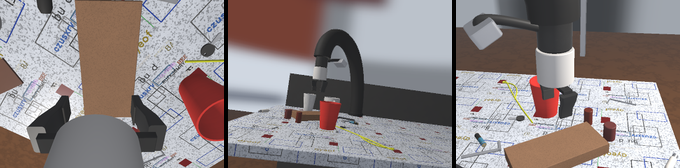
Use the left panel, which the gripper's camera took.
Prompt: What's the difference between how far the tile near [8, 77] is and how far the cup near [201, 99] is from the camera? Measure in m. Reply in plain English.
Response: Around 0.056 m deeper.

Prompt: Find the depth of the box near [108, 54]. Measure in m. Reply in plain English.
Response: Somewhere near 0.239 m.

Prompt: Does the point at [220, 154] fall at a range of less than 0.3 m from the camera? Yes or no?
Response: No.

Prompt: In three-dimensional space, how far apart are the tile near [8, 77] and the hex key near [155, 157]? Measure in m. Reply in plain English.
Response: roughly 0.360 m

Prompt: Depth reading at the point at [148, 55]? Measure in m. Reply in plain English.
Response: It's about 0.268 m away.

Prompt: In this picture, how far from the camera is the hex key near [155, 157]? Measure in m. Reply in plain English.
Response: The depth is 0.389 m.

Prompt: Tell me the distance from the viewpoint to the point at [95, 25]. Measure in m. Reply in plain English.
Response: About 0.220 m.

